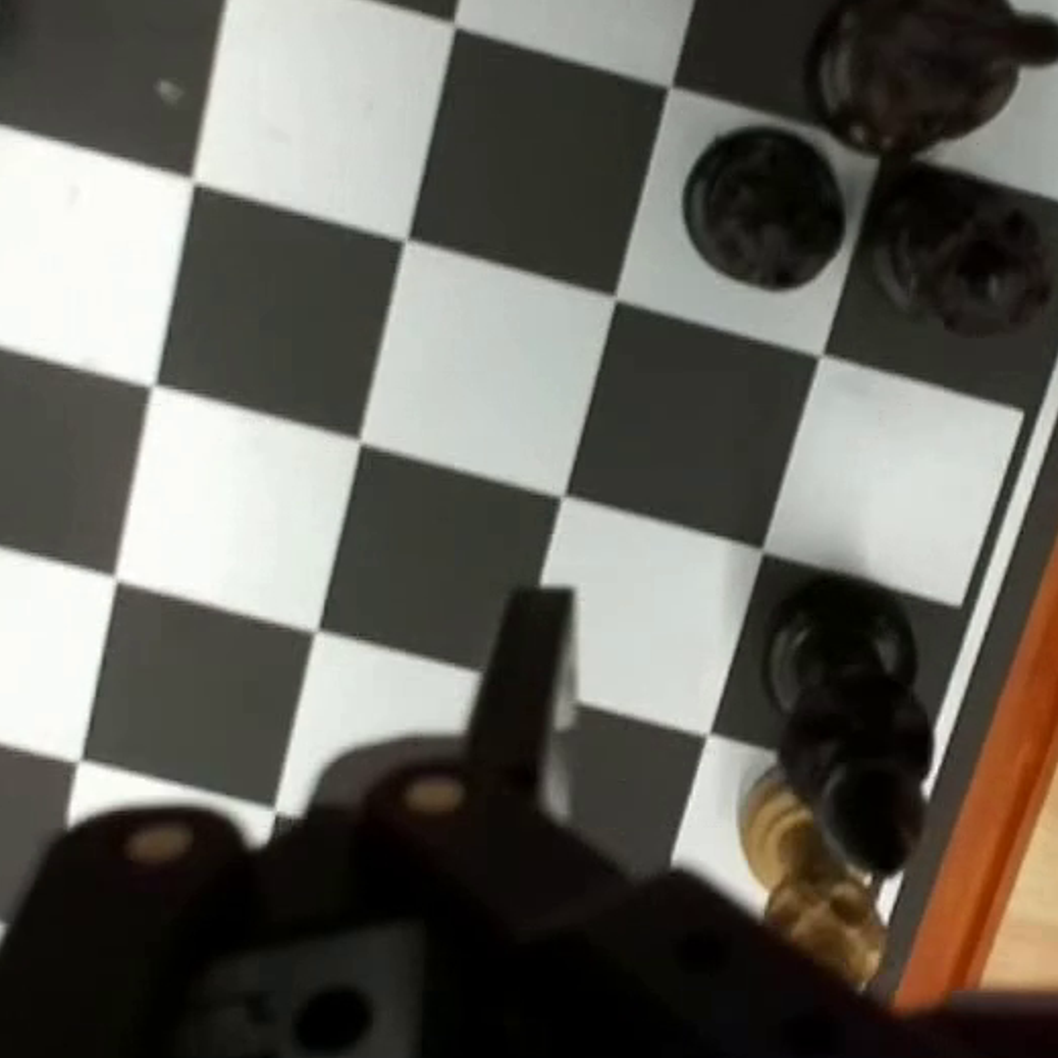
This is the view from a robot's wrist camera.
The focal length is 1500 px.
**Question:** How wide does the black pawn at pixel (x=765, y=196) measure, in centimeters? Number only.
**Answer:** 3

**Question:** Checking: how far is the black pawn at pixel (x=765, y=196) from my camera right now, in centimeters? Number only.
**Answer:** 25

